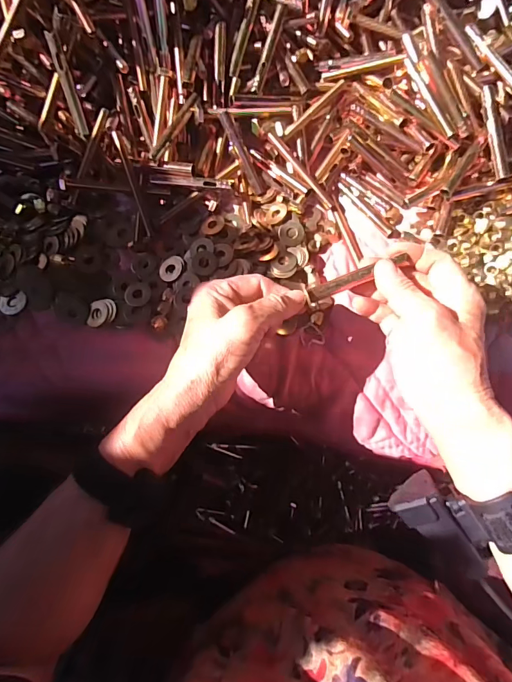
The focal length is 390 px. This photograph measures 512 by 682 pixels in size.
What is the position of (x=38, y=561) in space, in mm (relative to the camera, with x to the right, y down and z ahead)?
(-127, 128, 239)

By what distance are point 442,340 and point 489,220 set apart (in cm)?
19.8

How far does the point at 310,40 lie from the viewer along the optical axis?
39.7cm

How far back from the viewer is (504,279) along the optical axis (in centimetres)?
36.7

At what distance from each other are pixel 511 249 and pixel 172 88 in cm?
36.9

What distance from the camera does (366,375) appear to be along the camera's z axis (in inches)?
14.00

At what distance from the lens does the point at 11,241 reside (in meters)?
0.38

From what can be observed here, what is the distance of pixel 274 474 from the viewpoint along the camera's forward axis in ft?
2.21

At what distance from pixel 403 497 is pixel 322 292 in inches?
6.64

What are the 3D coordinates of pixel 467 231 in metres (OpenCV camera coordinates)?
(0.209, -0.109, 0.378)

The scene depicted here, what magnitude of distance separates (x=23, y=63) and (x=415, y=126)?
14.83 inches

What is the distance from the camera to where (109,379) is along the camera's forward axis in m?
0.36

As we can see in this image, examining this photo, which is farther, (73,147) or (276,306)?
(73,147)

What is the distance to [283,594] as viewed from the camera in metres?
0.37

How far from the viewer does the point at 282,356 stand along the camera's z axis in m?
0.36

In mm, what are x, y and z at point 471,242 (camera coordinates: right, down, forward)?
(210, -97, 374)

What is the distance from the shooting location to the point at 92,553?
0.25 m

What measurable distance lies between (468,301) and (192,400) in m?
0.20

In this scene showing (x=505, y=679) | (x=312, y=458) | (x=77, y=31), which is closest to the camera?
(x=505, y=679)

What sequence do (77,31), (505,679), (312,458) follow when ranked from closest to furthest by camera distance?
(505,679) < (77,31) < (312,458)

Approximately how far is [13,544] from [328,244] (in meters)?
0.34

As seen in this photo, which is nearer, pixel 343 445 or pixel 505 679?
pixel 505 679
